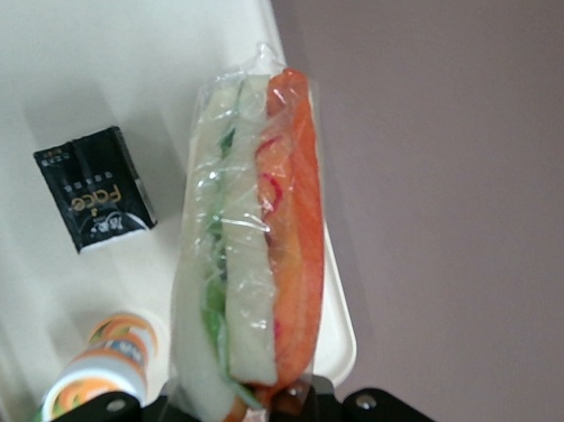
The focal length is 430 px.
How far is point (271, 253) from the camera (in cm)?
10.2
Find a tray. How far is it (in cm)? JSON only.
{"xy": [55, 35], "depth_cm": 28.7}
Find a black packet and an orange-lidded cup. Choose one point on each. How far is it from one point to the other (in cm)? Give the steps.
Black packet: pixel (94, 189), depth ≈ 27.7 cm
Orange-lidded cup: pixel (101, 360), depth ≈ 25.4 cm
Offset in the image plane ≈ 10.3 cm
Depth offset = 27.7 − 25.4 = 2.3 cm
Straight-line distance = √(offset in the image plane² + depth offset²) = √(10.3² + 2.3²) = 10.6 cm
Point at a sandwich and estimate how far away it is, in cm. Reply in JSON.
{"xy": [253, 237], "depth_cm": 10.3}
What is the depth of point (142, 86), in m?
0.30
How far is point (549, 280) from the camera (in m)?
0.37
